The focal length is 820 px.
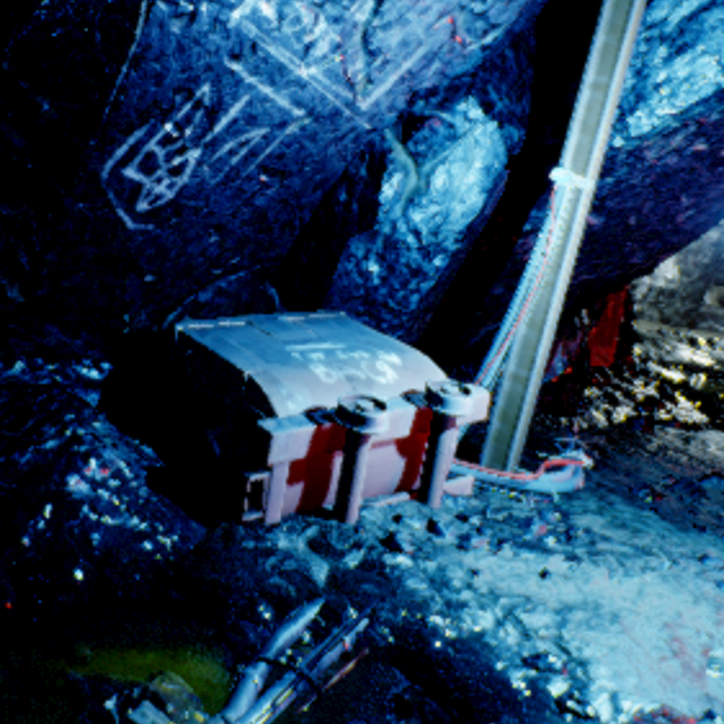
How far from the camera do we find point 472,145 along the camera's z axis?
5348mm

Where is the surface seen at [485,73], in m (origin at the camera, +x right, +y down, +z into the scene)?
(0.79, -1.88, 5.26)

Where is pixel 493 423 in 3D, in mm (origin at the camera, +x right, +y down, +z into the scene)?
(786, 334, 5580)

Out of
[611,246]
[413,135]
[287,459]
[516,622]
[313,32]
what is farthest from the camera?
[611,246]

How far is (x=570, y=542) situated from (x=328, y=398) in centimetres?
150

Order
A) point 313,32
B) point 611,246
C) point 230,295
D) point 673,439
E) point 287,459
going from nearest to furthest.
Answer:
point 287,459 < point 313,32 < point 230,295 < point 611,246 < point 673,439

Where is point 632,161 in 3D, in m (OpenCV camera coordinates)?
(1.74, -1.36, 5.58)

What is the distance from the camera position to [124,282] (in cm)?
513

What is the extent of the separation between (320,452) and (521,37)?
124 inches

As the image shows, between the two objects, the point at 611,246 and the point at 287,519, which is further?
the point at 611,246

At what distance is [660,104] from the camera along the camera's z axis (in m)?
5.23

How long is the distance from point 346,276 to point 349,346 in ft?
2.35

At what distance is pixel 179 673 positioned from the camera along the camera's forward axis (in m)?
3.05

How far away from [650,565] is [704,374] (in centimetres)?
1093

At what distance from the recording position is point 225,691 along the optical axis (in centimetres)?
303

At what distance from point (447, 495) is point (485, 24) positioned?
2.80 m

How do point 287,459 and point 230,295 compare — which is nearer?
point 287,459

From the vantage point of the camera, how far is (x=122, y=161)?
172 inches

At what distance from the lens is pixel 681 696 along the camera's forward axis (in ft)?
11.8

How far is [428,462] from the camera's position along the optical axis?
478 centimetres

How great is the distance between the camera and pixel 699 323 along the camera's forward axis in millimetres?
20078

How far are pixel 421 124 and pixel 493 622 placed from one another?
2.88m

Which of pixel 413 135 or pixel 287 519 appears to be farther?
pixel 413 135
